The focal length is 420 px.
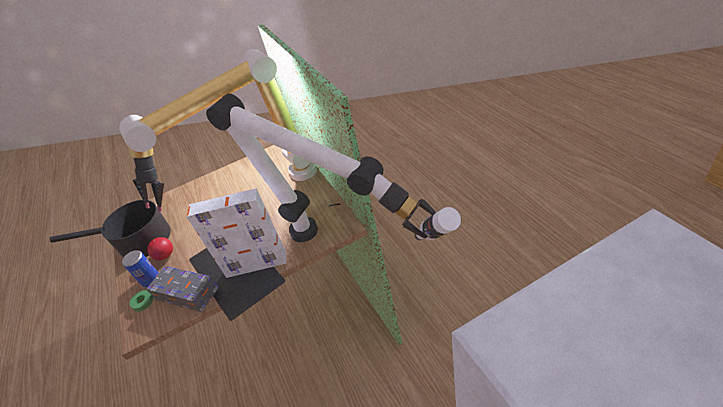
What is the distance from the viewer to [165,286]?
133.8 cm

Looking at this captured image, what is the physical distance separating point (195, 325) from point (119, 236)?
2.808 ft

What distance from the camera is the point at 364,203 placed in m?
1.368

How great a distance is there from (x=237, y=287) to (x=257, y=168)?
39.3 centimetres

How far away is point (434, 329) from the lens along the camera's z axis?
79.52 inches

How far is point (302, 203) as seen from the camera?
4.530 feet

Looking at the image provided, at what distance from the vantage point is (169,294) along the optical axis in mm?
1311

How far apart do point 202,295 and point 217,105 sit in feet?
1.903

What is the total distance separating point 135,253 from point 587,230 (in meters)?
2.145

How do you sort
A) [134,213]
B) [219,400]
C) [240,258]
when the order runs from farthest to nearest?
[219,400]
[134,213]
[240,258]

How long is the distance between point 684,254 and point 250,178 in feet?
5.298

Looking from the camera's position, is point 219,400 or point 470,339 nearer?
point 470,339

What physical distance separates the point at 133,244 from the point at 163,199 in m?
0.333

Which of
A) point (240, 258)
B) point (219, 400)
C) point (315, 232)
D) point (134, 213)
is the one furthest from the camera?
point (219, 400)

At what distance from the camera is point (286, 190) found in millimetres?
1344

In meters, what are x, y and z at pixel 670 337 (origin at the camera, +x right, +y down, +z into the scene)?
(0.220, 0.095, 0.301)

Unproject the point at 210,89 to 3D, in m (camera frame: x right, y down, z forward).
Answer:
(-0.480, -0.362, 1.345)

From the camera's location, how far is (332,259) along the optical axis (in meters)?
2.446

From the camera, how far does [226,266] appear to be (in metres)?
1.365

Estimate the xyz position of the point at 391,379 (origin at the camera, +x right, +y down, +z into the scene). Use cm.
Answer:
(13.4, 78.3, 188.4)

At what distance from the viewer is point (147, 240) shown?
1.513 metres

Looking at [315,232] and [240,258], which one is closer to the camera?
[240,258]
